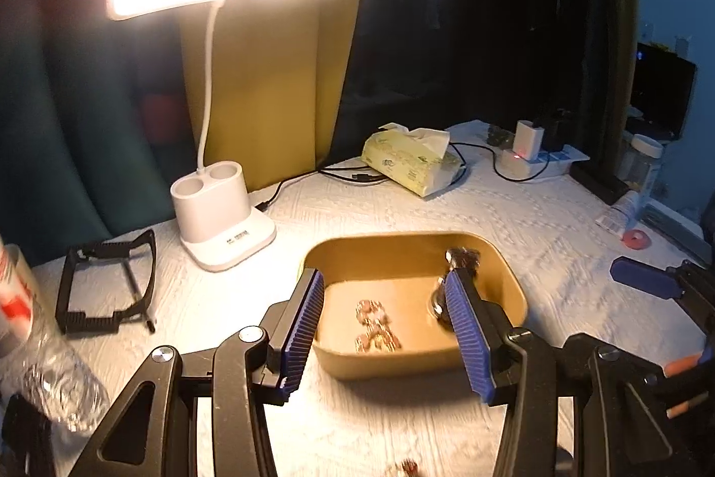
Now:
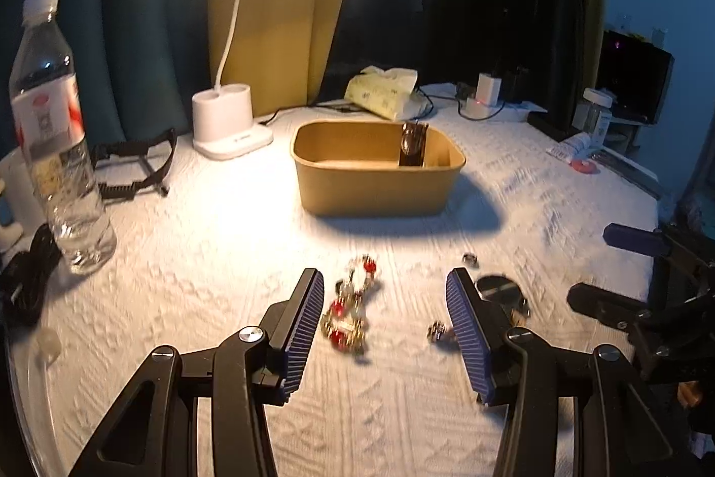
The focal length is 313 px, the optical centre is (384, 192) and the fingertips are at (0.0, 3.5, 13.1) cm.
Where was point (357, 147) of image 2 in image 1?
[385, 262]
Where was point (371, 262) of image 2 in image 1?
[411, 466]
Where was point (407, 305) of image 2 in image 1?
out of view
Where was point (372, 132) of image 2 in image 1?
[404, 245]
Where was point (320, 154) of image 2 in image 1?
[337, 273]
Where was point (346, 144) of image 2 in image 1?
[371, 260]
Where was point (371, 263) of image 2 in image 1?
[411, 467]
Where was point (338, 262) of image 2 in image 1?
[371, 452]
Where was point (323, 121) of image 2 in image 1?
[341, 236]
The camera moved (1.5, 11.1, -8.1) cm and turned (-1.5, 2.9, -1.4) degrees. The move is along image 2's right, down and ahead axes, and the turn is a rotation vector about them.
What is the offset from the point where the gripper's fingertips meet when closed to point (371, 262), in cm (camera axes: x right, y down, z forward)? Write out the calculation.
In image 1: (411, 466)
Lens distortion: too large to triangulate
Depth by eye ≈ 21.9 cm
Right of the camera = (x − centre x) × depth / focal length = (371 − 384) × 21.9 / 313 = -0.9 cm
Down from the camera = (y − centre y) × depth / focal length = (262 − 192) × 21.9 / 313 = 4.9 cm
Offset = (right, down, depth) − fingertips = (-0.9, 4.9, 21.9) − (0.0, 3.5, 13.1) = (-0.9, 1.4, 8.8) cm
Between the fingers? no
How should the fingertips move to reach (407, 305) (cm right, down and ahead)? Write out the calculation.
In image 1: out of view, so can't triangulate
Depth by eye ≈ 20.9 cm
Right of the camera ≈ 1.6 cm
Down from the camera ≈ 7.9 cm
Offset = (right, down, depth) − fingertips = (1.6, 7.9, 20.9) − (0.0, 3.5, 13.1) = (1.6, 4.4, 7.8) cm
Between the fingers? no
